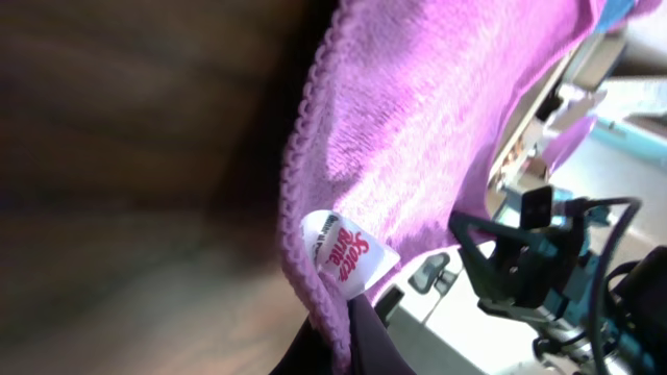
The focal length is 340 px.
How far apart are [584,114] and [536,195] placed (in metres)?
0.97

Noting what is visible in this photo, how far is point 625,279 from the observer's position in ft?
0.95

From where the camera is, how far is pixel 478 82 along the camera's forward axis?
0.16 metres

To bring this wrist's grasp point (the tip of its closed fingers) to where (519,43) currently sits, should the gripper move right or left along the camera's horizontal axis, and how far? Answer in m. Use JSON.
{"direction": "right", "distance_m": 0.098}

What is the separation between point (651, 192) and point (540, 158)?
4.413ft

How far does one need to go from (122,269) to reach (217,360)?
0.07 metres

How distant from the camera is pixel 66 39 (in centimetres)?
3.0

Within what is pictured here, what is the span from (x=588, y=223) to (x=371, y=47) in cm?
30.7

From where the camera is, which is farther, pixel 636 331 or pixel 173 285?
pixel 636 331

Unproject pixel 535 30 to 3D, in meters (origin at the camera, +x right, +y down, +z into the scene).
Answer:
(0.109, -0.086, 0.184)

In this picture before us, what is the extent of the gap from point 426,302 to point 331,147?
3.66 m

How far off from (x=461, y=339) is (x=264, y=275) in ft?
12.02

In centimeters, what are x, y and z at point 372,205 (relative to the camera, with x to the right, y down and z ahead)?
(1.4, 0.7, 13.2)

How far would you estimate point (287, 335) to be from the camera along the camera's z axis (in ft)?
0.52

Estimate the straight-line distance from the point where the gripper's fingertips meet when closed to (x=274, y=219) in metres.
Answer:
0.03

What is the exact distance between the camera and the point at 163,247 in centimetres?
5.7

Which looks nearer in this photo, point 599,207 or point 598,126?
point 599,207

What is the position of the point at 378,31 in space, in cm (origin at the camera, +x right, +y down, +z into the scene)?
(1.0, -3.6, 7.8)

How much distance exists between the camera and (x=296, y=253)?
0.07 m

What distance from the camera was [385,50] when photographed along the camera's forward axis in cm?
8.4

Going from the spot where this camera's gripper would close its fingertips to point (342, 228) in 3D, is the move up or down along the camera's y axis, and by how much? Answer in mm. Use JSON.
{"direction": "up", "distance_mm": 23}

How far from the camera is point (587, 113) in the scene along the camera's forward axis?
106.9 centimetres

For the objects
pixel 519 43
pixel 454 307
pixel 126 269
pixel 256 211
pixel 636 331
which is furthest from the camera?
pixel 454 307

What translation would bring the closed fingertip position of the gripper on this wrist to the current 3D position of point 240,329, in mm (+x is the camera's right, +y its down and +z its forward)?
(-30, 11, 11)

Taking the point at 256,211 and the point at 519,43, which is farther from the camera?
the point at 519,43

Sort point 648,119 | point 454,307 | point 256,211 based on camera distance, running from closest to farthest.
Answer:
point 256,211 → point 648,119 → point 454,307

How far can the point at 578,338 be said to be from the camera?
269mm
